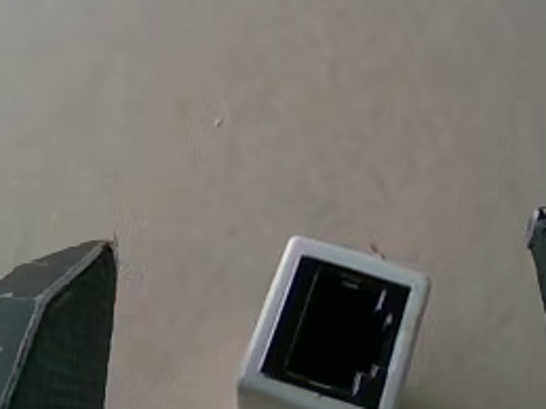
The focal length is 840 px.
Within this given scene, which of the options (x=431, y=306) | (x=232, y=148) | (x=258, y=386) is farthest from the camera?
(x=232, y=148)

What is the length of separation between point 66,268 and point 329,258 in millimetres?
28

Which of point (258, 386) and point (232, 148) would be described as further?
point (232, 148)

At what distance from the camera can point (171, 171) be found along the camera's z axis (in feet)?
0.456

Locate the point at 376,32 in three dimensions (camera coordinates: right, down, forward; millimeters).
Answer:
(19, -32, 156)

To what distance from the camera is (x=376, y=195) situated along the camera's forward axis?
0.136 metres

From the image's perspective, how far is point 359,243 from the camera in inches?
5.13

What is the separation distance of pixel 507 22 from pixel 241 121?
0.055 m

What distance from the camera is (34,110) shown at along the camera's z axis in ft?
0.474

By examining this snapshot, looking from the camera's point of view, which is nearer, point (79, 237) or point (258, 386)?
point (258, 386)

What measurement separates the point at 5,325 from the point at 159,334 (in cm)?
4.9

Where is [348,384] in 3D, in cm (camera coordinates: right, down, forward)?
(0.8, 1.8, 8.3)

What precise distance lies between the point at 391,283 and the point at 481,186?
0.190 ft

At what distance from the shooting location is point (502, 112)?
5.75 inches

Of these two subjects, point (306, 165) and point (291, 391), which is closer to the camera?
point (291, 391)

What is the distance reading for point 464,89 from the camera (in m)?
0.149

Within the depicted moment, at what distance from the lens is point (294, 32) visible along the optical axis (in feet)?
0.512

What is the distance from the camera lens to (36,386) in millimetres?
71

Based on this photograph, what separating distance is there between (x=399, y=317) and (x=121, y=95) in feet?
0.266

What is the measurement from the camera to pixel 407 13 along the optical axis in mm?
159

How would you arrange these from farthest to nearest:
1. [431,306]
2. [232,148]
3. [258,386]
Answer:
1. [232,148]
2. [431,306]
3. [258,386]

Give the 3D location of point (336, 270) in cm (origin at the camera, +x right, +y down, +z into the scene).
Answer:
(0.7, 0.7, 8.7)
